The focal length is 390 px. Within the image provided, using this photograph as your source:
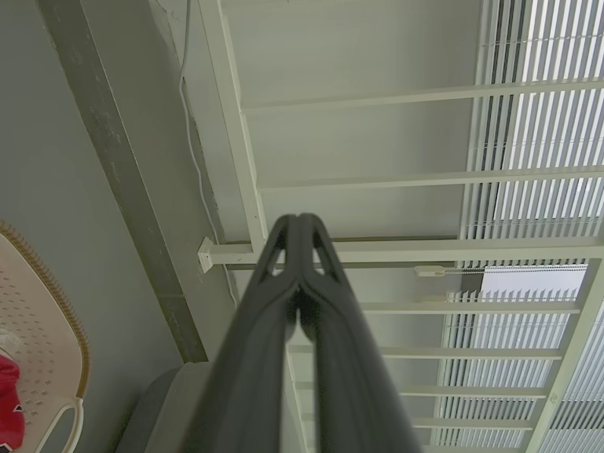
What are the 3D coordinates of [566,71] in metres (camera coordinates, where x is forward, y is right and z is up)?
(0.743, 0.518, 0.303)

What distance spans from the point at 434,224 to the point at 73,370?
95.2 cm

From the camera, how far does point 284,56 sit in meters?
0.927

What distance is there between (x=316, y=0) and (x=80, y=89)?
17.43 inches

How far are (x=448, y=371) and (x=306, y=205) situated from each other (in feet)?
2.286

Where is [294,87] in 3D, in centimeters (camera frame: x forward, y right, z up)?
(97.1, -2.0, 36.1)

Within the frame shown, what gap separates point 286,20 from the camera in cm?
87.8

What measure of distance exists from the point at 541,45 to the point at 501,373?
95.2 cm

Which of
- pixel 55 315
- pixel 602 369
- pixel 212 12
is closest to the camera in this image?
pixel 55 315

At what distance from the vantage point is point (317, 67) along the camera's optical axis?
36.91 inches

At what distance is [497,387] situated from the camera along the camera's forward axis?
49.41 inches

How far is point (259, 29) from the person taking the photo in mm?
894

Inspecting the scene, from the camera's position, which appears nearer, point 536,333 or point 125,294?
point 125,294

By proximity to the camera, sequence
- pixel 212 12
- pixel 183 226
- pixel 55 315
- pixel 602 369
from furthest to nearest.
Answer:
pixel 602 369 > pixel 183 226 > pixel 212 12 > pixel 55 315

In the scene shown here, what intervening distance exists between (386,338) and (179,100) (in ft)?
3.094

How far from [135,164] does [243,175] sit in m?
0.231

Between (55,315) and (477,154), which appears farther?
(477,154)

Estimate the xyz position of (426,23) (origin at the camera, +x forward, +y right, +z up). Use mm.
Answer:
(857, 285, 466)

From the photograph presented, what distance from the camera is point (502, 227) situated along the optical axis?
0.973 m

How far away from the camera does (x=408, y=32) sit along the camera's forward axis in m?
0.874

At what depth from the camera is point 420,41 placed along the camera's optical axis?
2.895ft

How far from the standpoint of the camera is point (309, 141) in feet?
3.464
